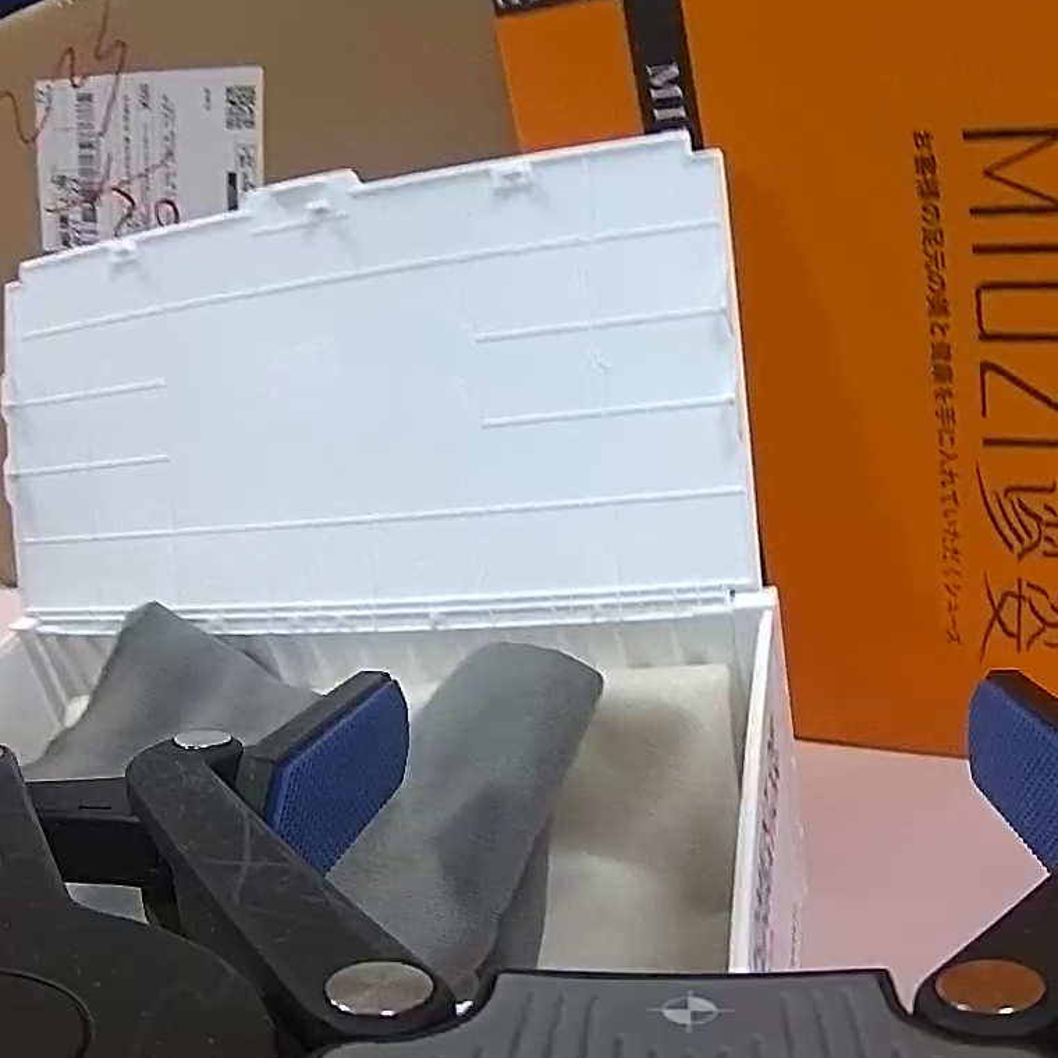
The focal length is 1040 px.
Looking at the picture, what's the actual width of the white lid? Use inches. -> 4.1 inches
Which is closer to where the photo was taken from, the grey cloth at pixel (453, 867) or the white lid? -> the grey cloth
